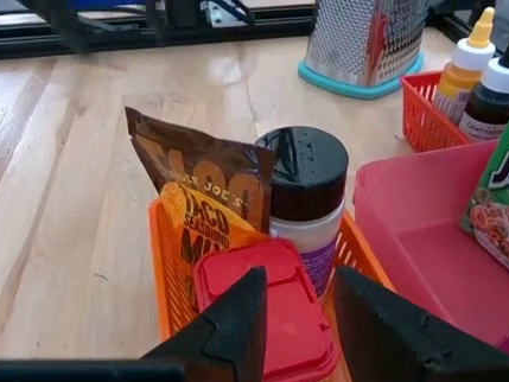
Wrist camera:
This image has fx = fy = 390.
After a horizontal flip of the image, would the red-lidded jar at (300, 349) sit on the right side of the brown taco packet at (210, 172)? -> no
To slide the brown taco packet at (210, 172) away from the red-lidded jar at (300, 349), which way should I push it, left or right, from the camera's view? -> left
